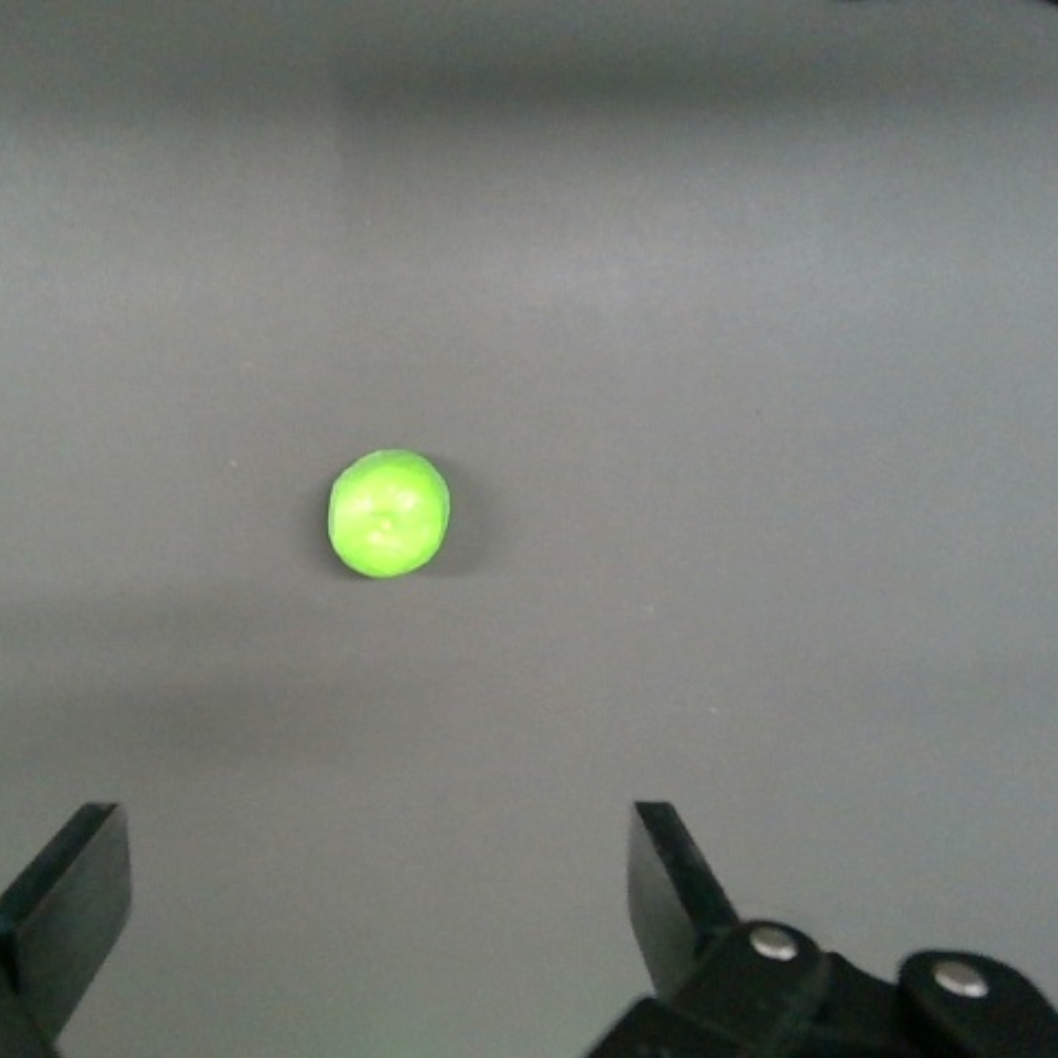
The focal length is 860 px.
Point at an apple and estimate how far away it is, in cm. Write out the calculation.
Pixel: (389, 514)
Edge pixels: (389, 450), (389, 578)
Apparent size = 578 - 450 = 128 px
True size ≈ 7.5 cm
Depth = focal length · true size / apparent size = 860 · 7.5 / 128 = 50.4 cm
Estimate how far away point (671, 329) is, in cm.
53.5
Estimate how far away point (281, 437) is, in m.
0.55
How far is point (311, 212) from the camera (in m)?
0.52
